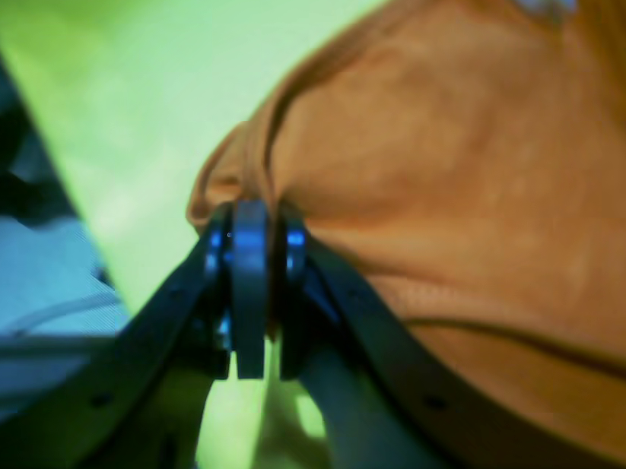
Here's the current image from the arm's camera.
(1) what is distance between the point at x=373, y=347 and the point at x=66, y=123
[A] 51.4 cm
[B] 33.5 cm
[C] 21.8 cm
Solution: C
(2) what is distance between the point at x=65, y=137 and the point at x=520, y=253
[A] 22.0 cm
[B] 42.3 cm
Solution: A
(3) what is distance between the point at x=44, y=95 and the point at x=617, y=317
[A] 7.5 cm
[B] 14.5 cm
[C] 53.9 cm
[D] 27.9 cm
Solution: D
(4) How far into the scene is the point at x=94, y=90, counting from the camera?
[A] 12.2 cm
[B] 38.0 cm
[C] 21.5 cm
Solution: C
(5) The point at x=65, y=137: less than 8.9 cm from camera?
[A] Yes
[B] No
Solution: B
(6) Does the point at x=66, y=123 or the point at x=520, y=253 sit farther from the camera?
[A] the point at x=66, y=123
[B] the point at x=520, y=253
Solution: A
(7) What's the camera depth reading for the point at x=617, y=317?
[A] 8.2 cm
[B] 14.6 cm
[C] 4.6 cm
Solution: B
(8) How far away from the viewer does the point at x=44, y=95 sit?
[A] 5.3 cm
[B] 2.6 cm
[C] 10.8 cm
[D] 21.9 cm
Solution: D
